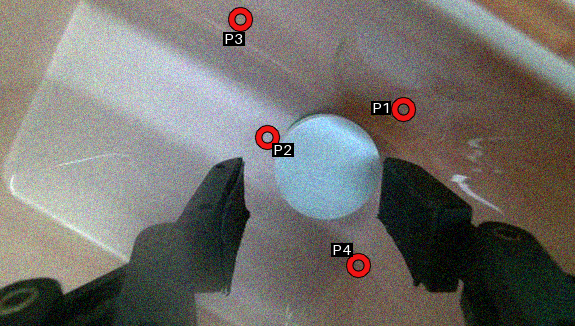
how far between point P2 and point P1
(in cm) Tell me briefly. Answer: My estimate is 7.5 cm.
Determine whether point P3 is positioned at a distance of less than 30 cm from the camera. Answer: yes
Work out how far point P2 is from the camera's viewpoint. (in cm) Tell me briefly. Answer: The depth is 16.5 cm.
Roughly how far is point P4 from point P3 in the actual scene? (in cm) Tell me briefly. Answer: Best guess: 15.4 cm.
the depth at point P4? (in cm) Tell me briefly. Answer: 17.6 cm from the camera.
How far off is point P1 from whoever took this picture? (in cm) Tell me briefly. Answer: It's 15.8 cm away.
